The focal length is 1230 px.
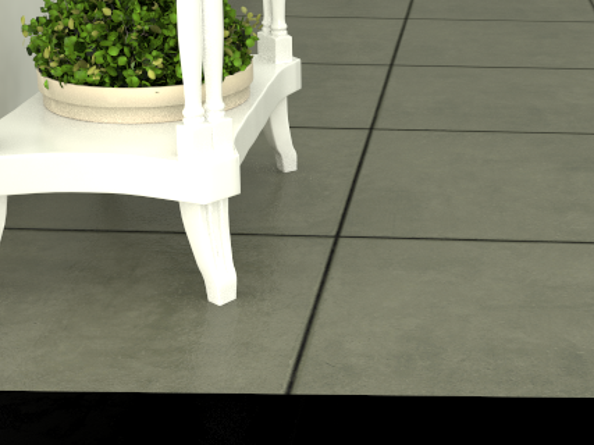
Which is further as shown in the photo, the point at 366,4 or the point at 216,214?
the point at 366,4

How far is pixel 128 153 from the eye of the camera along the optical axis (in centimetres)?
169

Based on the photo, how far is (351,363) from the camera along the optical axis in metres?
1.55

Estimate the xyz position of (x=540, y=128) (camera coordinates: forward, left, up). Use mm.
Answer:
(2517, -505, 193)

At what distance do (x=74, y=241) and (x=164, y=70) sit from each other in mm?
340

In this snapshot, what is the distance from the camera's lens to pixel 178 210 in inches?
82.7

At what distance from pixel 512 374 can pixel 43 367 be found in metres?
0.58

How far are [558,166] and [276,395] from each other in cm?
85

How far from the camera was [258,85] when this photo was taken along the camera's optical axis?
2.04 m

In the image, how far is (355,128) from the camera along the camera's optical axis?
2.54 m

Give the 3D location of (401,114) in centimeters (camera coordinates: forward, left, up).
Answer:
(264, -22, 23)

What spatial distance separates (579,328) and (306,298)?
1.26ft

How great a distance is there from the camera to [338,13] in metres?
3.74

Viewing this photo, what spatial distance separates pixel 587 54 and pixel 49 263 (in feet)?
5.79

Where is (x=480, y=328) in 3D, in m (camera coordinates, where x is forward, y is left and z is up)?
(1.63, -0.24, -0.14)

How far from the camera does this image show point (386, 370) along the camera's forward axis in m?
1.53

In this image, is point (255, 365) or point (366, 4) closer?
point (255, 365)

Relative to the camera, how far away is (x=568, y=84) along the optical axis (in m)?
2.87

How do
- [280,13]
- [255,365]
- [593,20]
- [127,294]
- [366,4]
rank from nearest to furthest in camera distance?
[255,365], [127,294], [280,13], [593,20], [366,4]

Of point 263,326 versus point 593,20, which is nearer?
point 263,326

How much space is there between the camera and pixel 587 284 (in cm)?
176

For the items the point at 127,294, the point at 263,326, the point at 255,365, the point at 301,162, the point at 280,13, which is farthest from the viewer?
the point at 301,162

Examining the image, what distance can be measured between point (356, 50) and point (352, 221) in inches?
51.0
